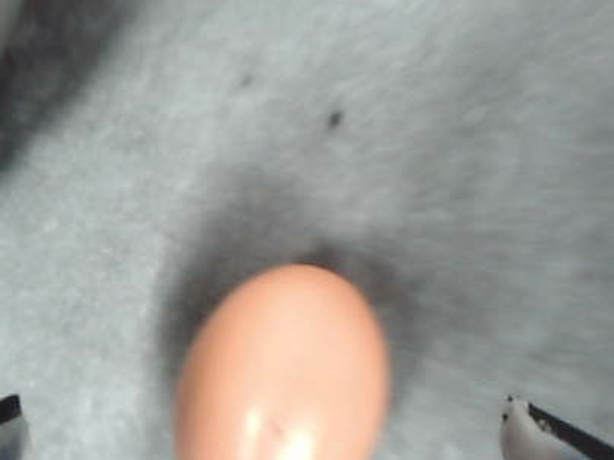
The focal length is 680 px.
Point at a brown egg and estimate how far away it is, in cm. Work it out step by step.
Position in the image: (283, 389)
Opposite edges: (178, 404), (386, 404)
Size in pixels = 386 − 178 = 208 px
True size ≈ 4.5 cm
Depth = focal length × true size ÷ size in pixels = 680 × 4.5 ÷ 208 = 14.7 cm
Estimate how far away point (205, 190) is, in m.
0.175
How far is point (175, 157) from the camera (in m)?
0.176
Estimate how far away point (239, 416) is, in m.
0.140
